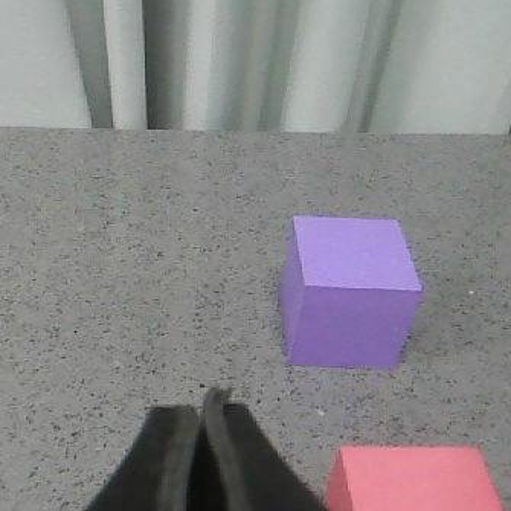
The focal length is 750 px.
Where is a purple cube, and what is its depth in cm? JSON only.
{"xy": [353, 286], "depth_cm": 38.1}
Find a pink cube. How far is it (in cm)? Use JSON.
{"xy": [424, 505], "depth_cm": 28.7}
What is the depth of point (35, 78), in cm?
57.9
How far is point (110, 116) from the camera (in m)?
0.62
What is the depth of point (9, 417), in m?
0.38
